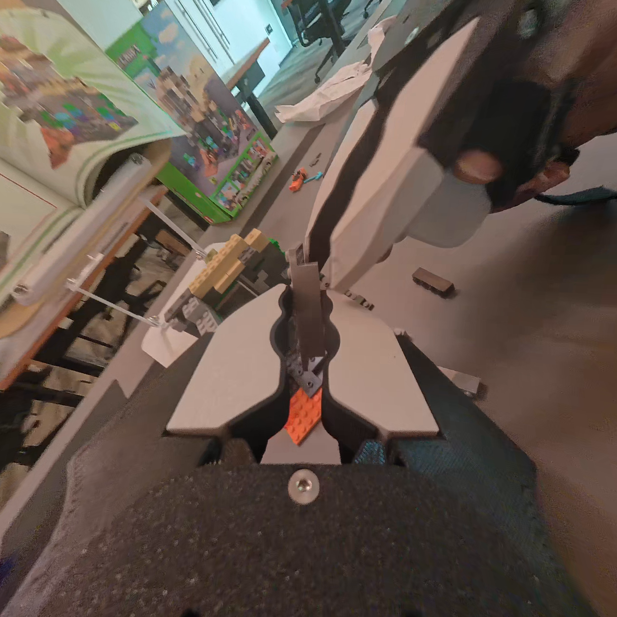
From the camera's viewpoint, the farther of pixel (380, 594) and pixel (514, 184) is pixel (514, 184).
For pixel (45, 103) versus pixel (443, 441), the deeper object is pixel (45, 103).
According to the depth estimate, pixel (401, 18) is 12.3 centimetres from the camera.
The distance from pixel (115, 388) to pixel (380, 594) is 51.4 centimetres.
